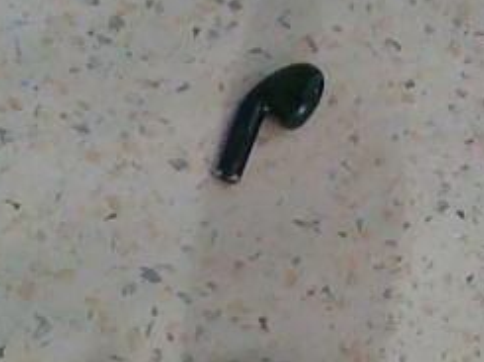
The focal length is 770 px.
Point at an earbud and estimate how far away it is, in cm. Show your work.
Position in the image: (287, 95)
Opposite edges: (214, 170), (316, 68)
Size in pixels = √((316 - 214)² + (170 - 68)²) = 144 px
Actual size ≈ 3.2 cm
Distance from the camera = focal length · actual size / size in pixels = 770 · 3.2 / 144 = 17.1 cm
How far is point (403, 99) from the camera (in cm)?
19.3
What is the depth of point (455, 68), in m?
0.196
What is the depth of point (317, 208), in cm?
18.6
